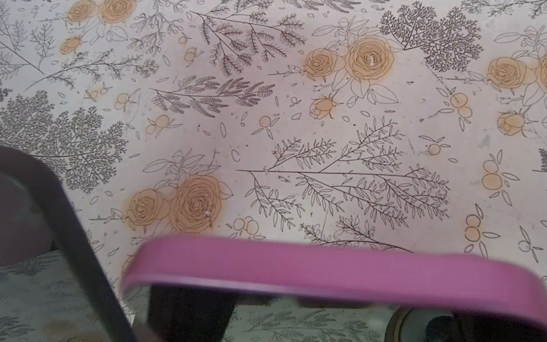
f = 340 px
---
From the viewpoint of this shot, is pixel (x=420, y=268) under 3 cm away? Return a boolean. False
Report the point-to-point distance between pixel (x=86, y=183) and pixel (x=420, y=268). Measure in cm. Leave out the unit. 31.3
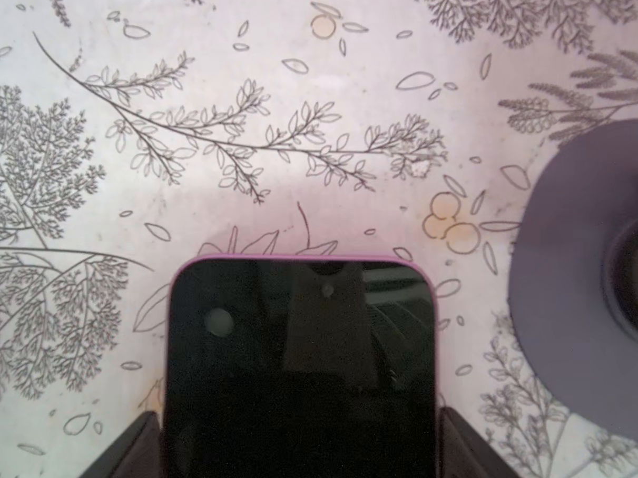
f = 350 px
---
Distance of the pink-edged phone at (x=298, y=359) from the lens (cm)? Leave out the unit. 9.5
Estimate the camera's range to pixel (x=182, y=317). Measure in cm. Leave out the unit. 9.5
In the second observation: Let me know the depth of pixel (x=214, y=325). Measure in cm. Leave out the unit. 9.5
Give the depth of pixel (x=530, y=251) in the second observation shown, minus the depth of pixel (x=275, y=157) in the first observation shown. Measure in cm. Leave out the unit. -16.4
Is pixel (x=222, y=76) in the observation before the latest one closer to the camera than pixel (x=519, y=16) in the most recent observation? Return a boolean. False
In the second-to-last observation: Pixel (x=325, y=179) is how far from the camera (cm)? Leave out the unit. 25.2
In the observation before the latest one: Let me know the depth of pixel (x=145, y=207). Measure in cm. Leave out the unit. 29.1
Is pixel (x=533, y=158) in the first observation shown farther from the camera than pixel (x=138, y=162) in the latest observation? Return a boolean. True
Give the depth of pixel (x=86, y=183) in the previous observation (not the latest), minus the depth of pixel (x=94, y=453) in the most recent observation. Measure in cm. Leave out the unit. 21.3
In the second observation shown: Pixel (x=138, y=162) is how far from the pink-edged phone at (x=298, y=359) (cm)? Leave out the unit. 7.3
